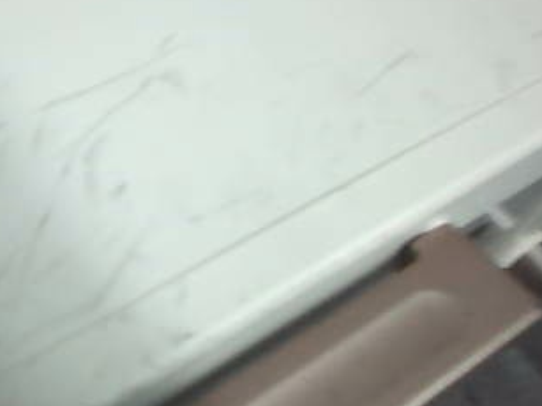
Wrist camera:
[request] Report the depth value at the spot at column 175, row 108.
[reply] The camera is 0.160 meters from the spot at column 175, row 108.
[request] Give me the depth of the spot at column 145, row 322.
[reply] Roughly 0.131 meters.
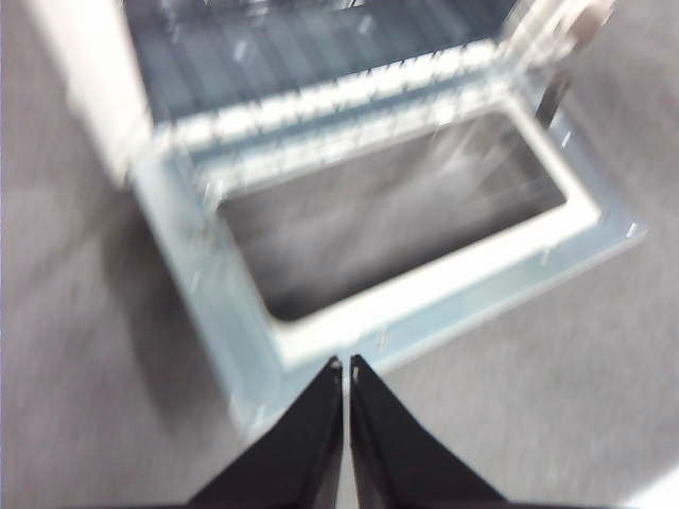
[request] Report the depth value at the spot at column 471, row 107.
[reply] The camera is 0.397 meters from the spot at column 471, row 107.
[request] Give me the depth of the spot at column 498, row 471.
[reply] Roughly 0.291 meters.
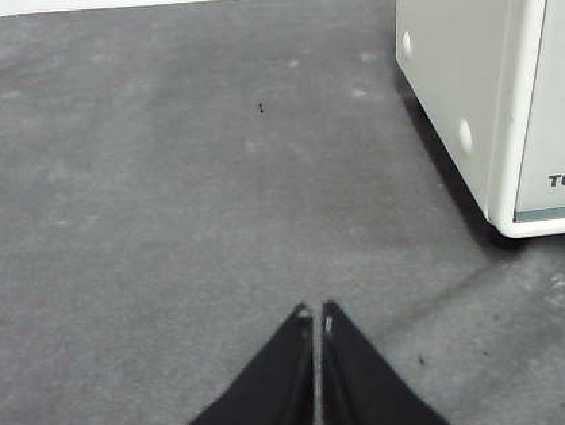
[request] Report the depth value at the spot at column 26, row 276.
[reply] The camera is 0.329 meters from the spot at column 26, row 276.
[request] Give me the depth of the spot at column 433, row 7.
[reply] Roughly 0.329 meters.
